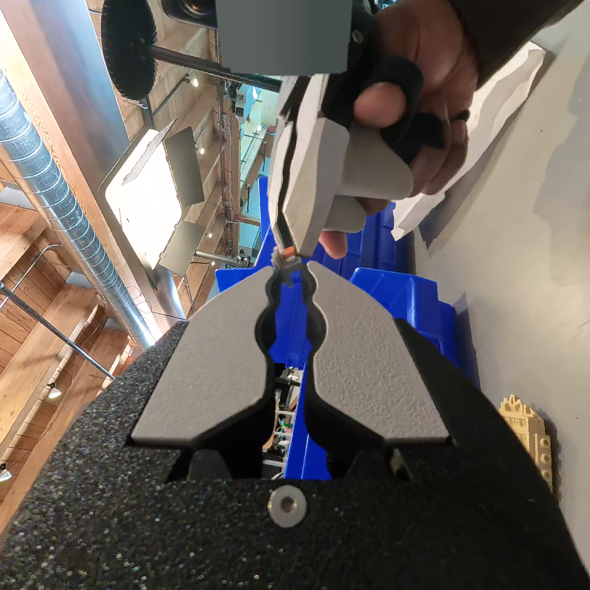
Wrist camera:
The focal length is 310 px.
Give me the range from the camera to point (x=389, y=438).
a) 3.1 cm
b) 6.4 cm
b)
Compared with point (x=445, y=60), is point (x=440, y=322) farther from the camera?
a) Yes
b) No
a)
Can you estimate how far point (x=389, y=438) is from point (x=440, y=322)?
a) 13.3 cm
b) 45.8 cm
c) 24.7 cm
c)
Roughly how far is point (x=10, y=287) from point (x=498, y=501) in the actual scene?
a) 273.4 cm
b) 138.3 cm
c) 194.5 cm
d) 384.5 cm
d)
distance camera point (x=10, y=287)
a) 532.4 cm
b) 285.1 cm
b)
